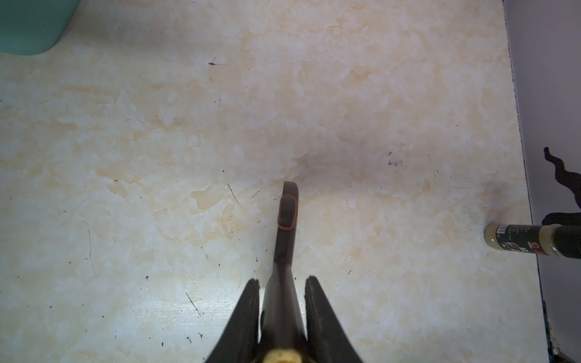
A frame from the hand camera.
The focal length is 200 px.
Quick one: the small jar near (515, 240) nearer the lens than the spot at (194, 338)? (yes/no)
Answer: no
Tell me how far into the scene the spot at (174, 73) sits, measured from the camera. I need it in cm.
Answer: 30.4 cm
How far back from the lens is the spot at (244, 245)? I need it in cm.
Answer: 28.2 cm
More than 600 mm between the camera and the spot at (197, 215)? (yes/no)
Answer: no
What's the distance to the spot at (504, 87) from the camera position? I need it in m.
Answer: 0.392 m
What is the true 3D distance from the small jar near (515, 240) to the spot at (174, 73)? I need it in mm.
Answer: 553 mm
